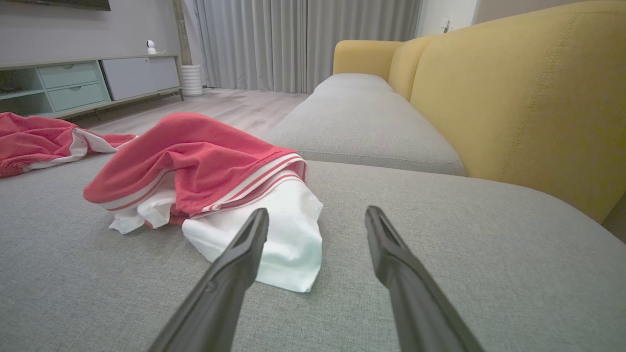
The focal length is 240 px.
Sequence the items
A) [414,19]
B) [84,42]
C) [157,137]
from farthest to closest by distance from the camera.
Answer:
[414,19]
[84,42]
[157,137]

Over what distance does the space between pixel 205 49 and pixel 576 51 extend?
4.164m

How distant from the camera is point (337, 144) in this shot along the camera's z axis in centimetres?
60.6

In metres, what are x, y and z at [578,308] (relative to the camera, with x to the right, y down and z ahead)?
(0.225, 0.096, 0.190)

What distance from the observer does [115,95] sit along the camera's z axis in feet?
6.428

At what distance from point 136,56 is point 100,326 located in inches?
107.52

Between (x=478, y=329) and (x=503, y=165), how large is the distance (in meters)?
0.487

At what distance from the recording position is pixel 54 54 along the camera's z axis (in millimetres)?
1753

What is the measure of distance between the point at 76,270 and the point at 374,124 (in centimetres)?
68.2

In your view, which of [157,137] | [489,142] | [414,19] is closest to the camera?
[157,137]

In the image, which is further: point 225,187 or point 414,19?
point 414,19

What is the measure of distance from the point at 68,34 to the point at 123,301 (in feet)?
9.314

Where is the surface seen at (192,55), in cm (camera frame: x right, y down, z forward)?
(-158.7, -185.4, 311.4)

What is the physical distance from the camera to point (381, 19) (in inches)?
116.72

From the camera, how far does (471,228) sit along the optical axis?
0.274 metres

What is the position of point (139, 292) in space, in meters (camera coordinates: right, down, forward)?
(-0.141, 0.079, 0.191)

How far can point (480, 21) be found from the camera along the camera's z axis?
1.308 meters

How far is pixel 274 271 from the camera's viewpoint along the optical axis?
0.203m

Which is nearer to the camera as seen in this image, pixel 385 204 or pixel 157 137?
pixel 157 137

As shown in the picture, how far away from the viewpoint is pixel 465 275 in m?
0.214

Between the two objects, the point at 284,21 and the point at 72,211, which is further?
the point at 284,21

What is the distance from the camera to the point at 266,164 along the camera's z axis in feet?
0.821

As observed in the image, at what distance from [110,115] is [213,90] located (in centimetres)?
161.7
